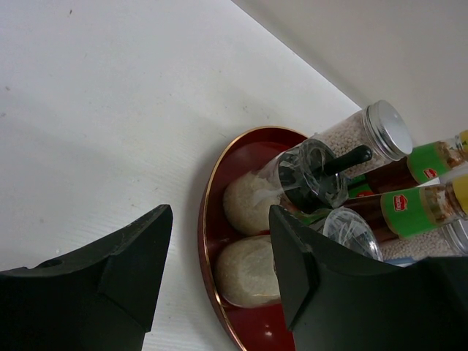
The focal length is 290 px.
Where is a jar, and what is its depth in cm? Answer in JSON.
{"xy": [377, 127], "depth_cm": 24.9}
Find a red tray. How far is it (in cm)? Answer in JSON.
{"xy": [256, 329], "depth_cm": 27.4}
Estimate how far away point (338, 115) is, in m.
0.548
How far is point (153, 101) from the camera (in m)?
0.301
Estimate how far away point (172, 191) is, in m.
0.277
